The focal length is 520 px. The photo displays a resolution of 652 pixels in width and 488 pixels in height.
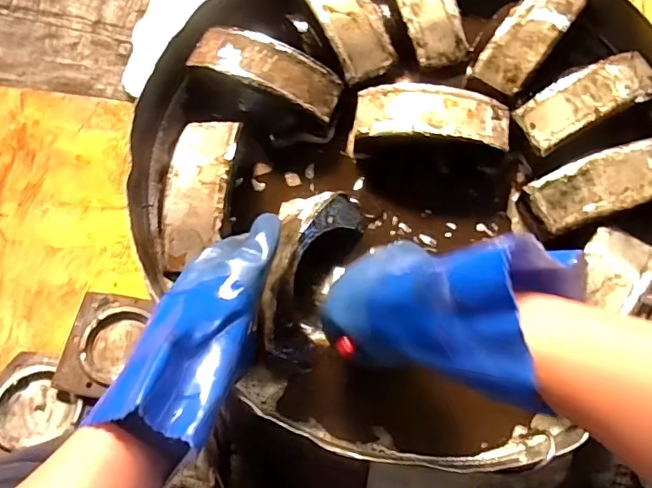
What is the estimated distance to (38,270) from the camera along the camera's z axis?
94.8 centimetres

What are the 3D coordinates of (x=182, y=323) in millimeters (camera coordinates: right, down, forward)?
(-95, 52, 355)

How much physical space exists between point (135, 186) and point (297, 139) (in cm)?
17.9

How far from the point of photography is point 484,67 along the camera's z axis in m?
0.56

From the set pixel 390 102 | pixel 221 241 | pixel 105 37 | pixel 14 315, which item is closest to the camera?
pixel 221 241

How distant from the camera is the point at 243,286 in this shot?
0.40m

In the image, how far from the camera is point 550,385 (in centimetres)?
26.5

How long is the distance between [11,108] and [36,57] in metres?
0.13

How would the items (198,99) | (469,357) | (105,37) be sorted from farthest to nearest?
(105,37) → (198,99) → (469,357)

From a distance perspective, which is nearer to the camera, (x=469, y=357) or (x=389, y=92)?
(x=469, y=357)

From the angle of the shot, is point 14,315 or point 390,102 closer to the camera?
point 390,102

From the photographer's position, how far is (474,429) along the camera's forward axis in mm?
492

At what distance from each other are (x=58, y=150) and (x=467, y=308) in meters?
0.96

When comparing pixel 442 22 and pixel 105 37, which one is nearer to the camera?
pixel 442 22

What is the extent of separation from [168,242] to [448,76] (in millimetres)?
361

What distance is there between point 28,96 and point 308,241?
87.6 cm

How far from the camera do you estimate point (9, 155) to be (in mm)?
1031

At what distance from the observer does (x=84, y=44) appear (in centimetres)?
109.8

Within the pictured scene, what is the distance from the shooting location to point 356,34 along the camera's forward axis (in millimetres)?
553

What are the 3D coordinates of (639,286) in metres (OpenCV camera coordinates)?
(0.277, 0.037, 0.456)

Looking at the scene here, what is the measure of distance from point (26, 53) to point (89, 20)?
0.15 m

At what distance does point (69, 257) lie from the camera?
0.94m

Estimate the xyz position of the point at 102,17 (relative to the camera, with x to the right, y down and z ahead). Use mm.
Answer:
(-483, -490, 1115)
